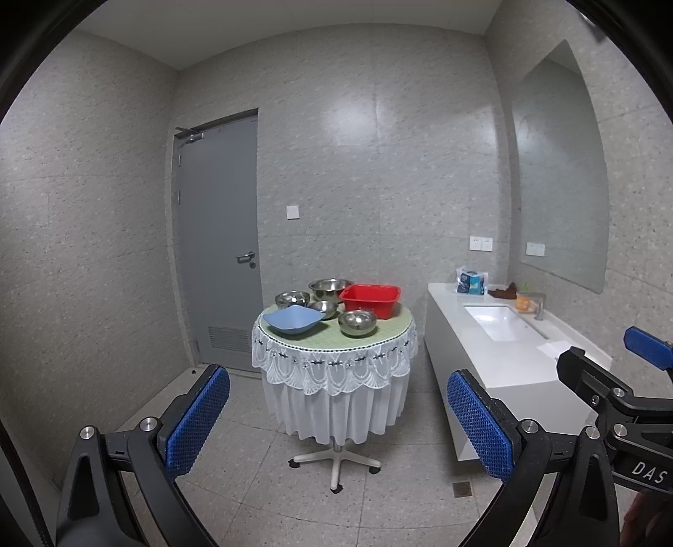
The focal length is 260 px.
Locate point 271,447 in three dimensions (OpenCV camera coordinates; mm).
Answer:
(-390, 904, 1337)

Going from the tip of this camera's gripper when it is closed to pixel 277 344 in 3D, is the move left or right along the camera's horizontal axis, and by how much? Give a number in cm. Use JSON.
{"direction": "left", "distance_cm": 19.2}

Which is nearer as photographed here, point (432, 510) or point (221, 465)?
point (432, 510)

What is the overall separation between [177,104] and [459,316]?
2750 mm

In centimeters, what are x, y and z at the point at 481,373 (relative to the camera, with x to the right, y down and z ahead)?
(42.9, 23.8, 68.7)

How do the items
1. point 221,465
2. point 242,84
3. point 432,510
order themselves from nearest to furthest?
point 432,510 → point 221,465 → point 242,84

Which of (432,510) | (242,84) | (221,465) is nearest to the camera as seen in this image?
(432,510)

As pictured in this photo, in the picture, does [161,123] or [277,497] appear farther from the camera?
[161,123]

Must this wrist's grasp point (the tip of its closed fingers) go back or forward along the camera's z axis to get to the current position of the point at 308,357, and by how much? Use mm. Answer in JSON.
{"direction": "forward", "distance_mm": 651}

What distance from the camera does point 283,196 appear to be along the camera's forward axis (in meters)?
1.671

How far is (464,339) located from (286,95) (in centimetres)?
189.8

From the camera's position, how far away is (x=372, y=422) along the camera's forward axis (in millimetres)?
880

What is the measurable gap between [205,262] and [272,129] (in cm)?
114.6

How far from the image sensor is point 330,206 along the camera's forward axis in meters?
1.643

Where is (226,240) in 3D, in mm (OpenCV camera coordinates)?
(-842, -397, 1857)

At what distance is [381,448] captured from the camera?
4.316 feet

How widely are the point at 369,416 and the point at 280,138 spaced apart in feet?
5.698

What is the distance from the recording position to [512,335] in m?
0.905

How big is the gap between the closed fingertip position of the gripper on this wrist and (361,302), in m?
0.818

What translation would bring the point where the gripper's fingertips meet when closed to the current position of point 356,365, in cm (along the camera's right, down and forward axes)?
(5.7, 18.1, 64.7)

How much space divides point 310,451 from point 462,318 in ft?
3.565

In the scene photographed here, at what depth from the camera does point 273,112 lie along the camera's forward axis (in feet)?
5.038

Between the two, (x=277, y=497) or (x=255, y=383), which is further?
(x=255, y=383)

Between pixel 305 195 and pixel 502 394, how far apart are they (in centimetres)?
155.5

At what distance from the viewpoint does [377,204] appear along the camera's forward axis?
1.596 meters

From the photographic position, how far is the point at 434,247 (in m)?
1.603

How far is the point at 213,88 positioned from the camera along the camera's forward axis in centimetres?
153.3
